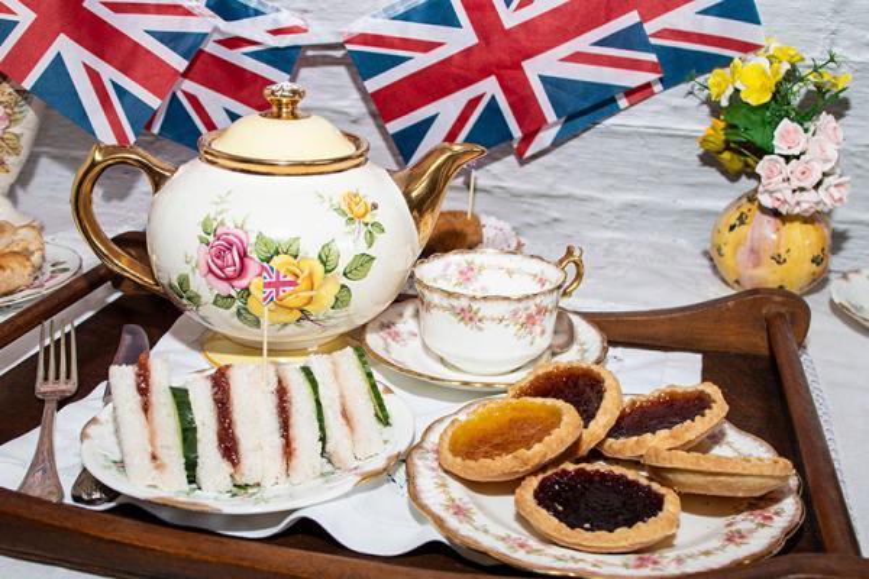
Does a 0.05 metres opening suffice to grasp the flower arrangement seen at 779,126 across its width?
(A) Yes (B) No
(B)
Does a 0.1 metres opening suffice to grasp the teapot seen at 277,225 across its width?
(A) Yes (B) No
(B)
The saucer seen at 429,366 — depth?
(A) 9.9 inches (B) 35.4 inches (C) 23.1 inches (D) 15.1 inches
(B)
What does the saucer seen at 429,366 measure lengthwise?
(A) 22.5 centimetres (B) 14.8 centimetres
(B)
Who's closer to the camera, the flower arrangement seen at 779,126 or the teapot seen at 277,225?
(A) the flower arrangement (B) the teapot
(B)
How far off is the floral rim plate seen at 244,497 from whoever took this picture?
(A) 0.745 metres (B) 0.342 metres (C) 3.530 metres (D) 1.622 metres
(A)
